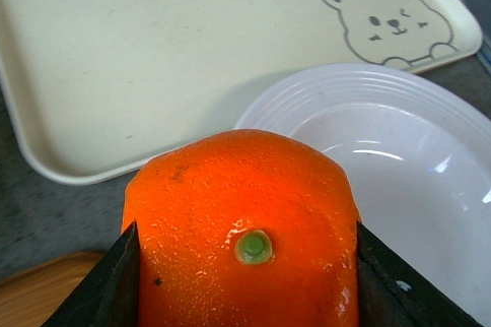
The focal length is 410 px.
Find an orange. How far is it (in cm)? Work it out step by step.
Location: (237, 198)
Edges: (141, 259), (355, 257)
Size in pixels = √((355 - 141)² + (259 - 257)²) = 214 px
Real size ≈ 4.7 cm
Distance = focal length · real size / size in pixels = 410 · 4.7 / 214 = 9.0 cm
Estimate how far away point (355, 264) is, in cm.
8.8
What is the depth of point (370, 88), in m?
0.251
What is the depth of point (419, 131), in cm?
25.2
